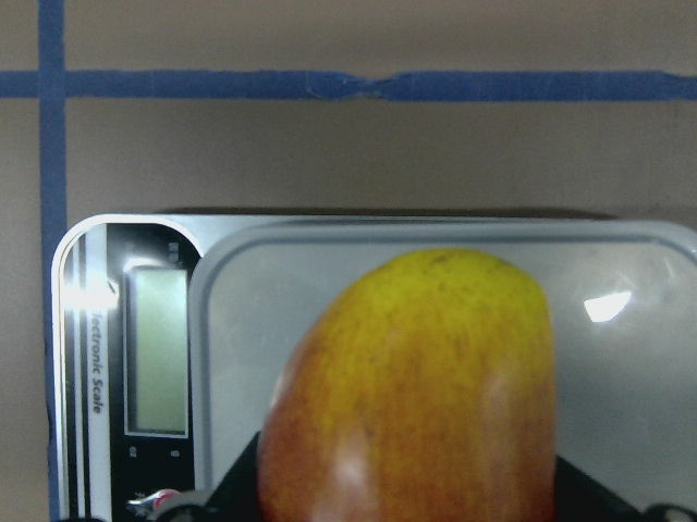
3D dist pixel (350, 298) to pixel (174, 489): 9.7 cm
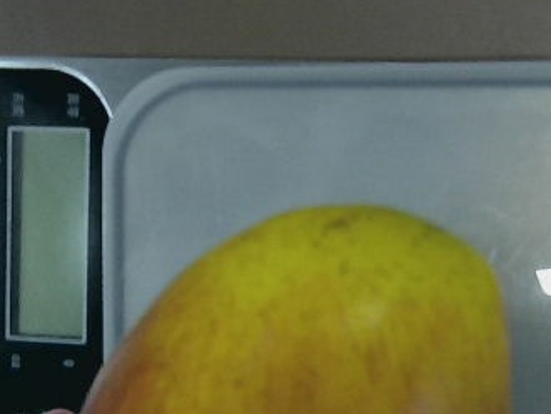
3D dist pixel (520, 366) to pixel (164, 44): 12.1 cm
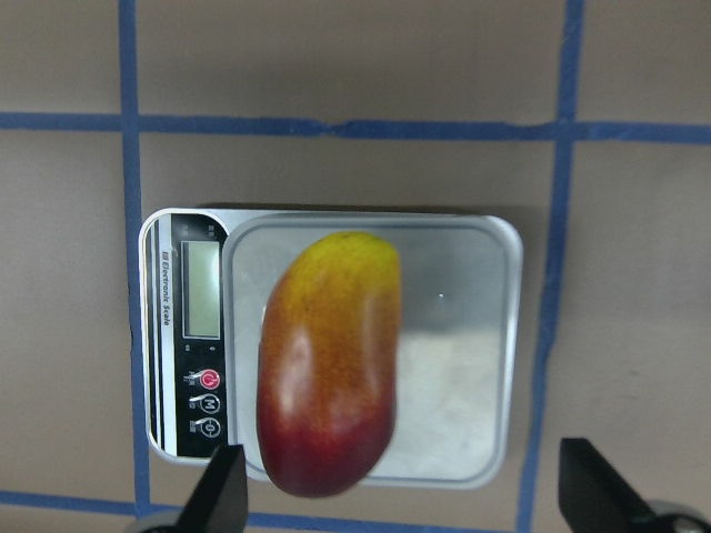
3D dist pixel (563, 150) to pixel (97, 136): 26.2 cm
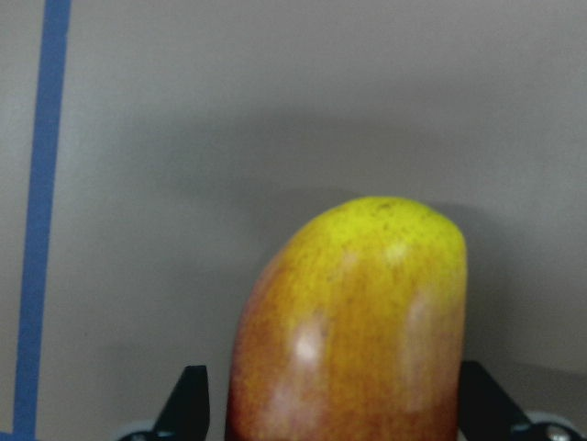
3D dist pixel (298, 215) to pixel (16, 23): 12.1 cm
